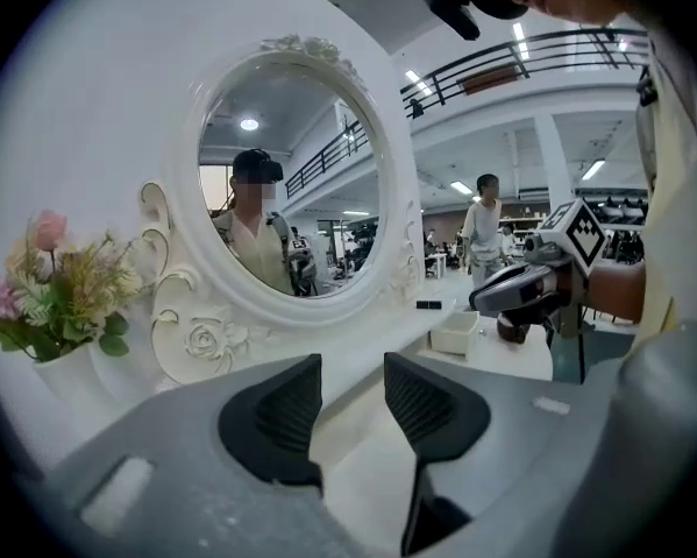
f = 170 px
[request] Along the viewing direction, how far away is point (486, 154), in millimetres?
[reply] around 2097 millimetres
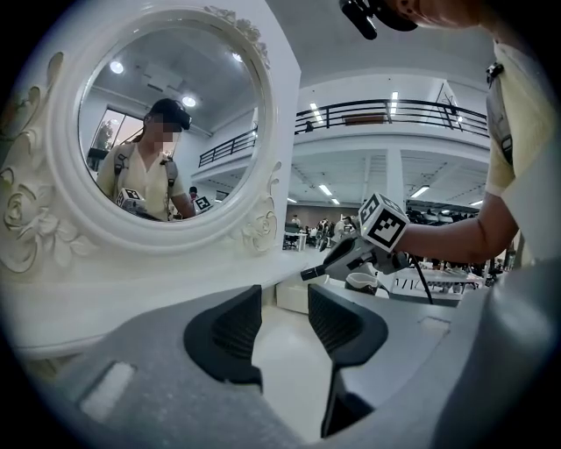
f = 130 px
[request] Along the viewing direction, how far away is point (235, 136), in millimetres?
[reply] around 3677 millimetres
